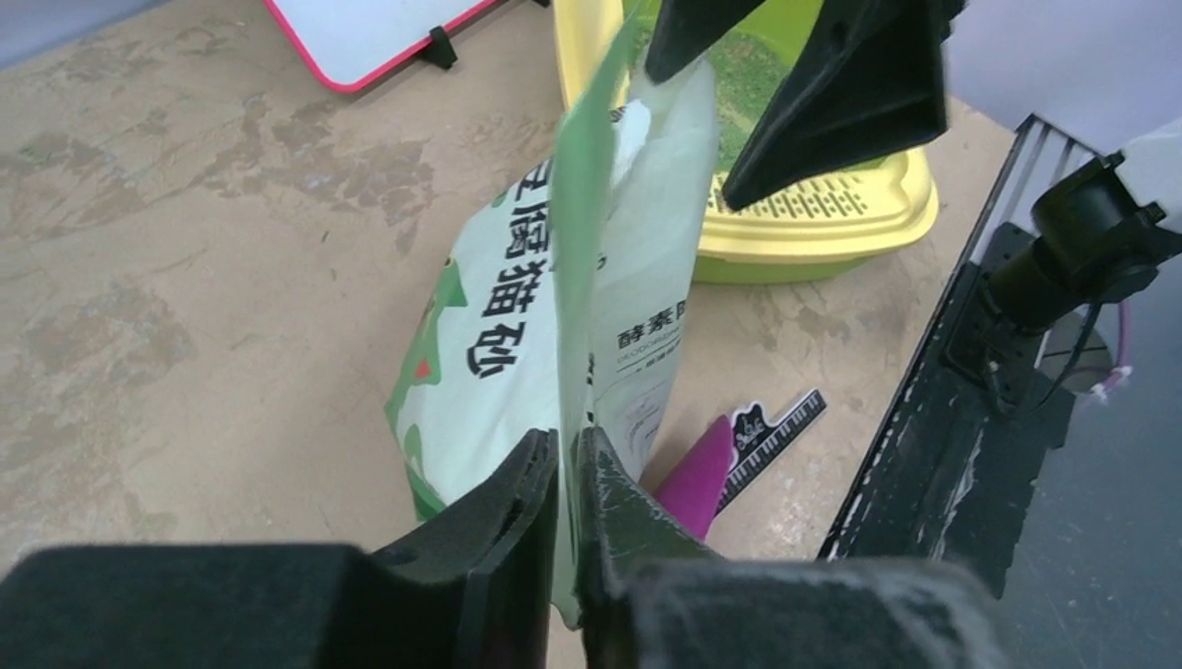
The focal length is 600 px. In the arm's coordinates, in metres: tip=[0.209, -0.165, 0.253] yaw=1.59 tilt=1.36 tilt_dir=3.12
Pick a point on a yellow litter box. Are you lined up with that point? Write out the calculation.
Yellow litter box: pixel (850, 215)
Going straight down, the gripper lands at: (517, 583)
Gap right in the picture ≈ 0.209 m
Gap up in the picture ≈ 0.231 m
Picture right, in the arm's axes = (cos(yaw), sin(yaw)) = (cos(1.59), sin(1.59)) = (-0.019, 1.000)
Picture up, in the arm's axes = (-sin(yaw), cos(yaw)) = (-1.000, -0.019)
Move = gap right × picture right + gap up × picture up = 0.209 × (-0.019, 1.000) + 0.231 × (-1.000, -0.019) = (-0.235, 0.205) m
Goal = tip + move = (0.209, -0.165) + (-0.235, 0.205) = (-0.026, 0.040) m
Distance to move = √((-0.235)² + 0.205²) = 0.312 m
Lined up (within 0.02 m)? 0.312 ≥ 0.02, so no
